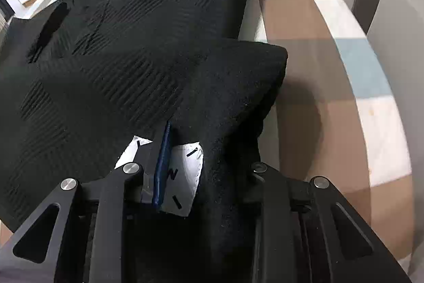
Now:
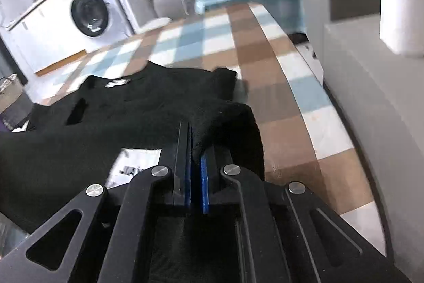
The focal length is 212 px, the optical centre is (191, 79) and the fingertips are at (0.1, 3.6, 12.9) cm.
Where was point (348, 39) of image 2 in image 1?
[417, 2]
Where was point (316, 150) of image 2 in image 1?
[371, 170]
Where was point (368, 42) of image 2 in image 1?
out of view
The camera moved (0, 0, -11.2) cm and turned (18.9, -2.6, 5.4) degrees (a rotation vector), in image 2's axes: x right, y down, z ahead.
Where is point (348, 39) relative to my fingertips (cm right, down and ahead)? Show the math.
Same point in image 1: (417, 2)
Lens distortion: too large to triangulate
Depth by eye ≈ 21.4 cm
Right of the camera ≈ 20.3 cm
Down from the camera ≈ -5.2 cm
From the fingertips = (right, down, depth) − fingertips = (20.3, -5.2, 21.4) − (0.1, 3.6, 12.9) = (20.2, -8.8, 8.5) cm
Is that point where the fingertips would close? no
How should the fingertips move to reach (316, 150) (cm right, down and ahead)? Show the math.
Same point in image 1: (371, 170)
Lens distortion: too large to triangulate
Depth by eye ≈ 17.3 cm
Right of the camera ≈ 12.3 cm
Down from the camera ≈ 7.0 cm
From the fingertips = (right, down, depth) − fingertips = (12.3, 7.0, 17.3) − (0.1, 3.6, 12.9) = (12.2, 3.4, 4.4) cm
Is that point where the fingertips would close? no
